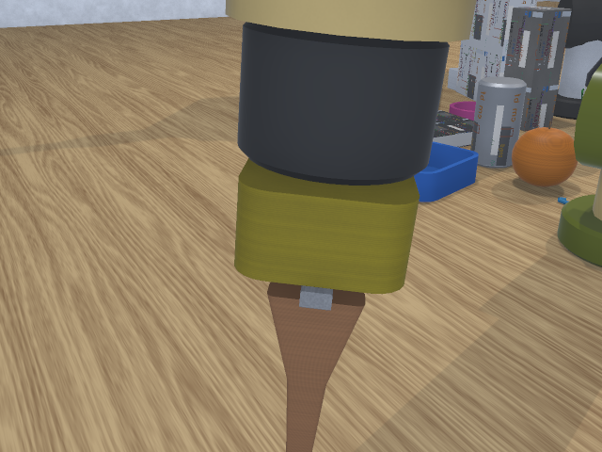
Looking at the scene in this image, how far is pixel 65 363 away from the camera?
1.498 ft

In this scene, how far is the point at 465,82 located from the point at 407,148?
3.991 feet

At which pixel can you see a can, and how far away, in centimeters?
(498, 120), 84.8 centimeters

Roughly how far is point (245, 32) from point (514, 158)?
669 millimetres

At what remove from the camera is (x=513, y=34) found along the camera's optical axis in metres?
1.050

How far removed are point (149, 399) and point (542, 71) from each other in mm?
894

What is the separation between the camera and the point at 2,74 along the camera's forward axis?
1583 mm

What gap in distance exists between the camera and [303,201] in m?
0.187

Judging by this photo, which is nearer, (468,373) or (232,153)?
(468,373)

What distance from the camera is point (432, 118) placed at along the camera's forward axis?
20.6 cm

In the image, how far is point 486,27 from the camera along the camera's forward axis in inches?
47.97

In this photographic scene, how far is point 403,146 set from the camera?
19.7 cm

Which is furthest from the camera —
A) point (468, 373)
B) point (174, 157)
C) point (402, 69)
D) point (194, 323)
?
point (174, 157)

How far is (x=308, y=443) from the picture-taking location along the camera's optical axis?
9.11 inches

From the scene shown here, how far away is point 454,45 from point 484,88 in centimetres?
137.2

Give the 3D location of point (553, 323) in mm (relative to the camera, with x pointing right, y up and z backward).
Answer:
(213, -82, -506)

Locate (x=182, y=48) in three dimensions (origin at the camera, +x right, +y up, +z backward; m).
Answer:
(-0.406, 0.604, -2.046)

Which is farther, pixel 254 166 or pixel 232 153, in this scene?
pixel 232 153
